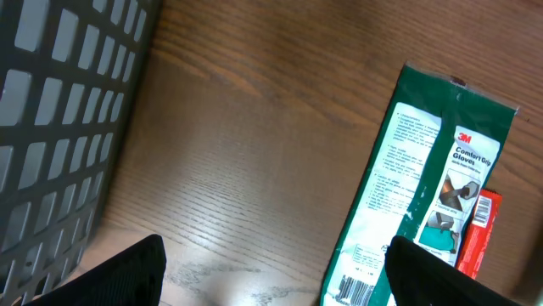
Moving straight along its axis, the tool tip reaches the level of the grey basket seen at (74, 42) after 9 cm.
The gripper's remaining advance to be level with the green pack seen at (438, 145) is 19 cm.
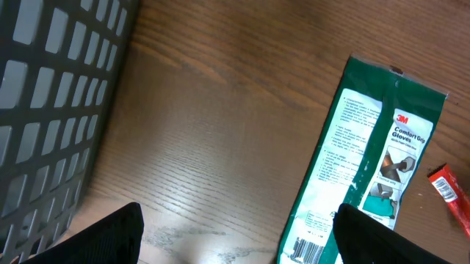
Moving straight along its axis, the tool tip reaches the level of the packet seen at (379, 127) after 19 cm.
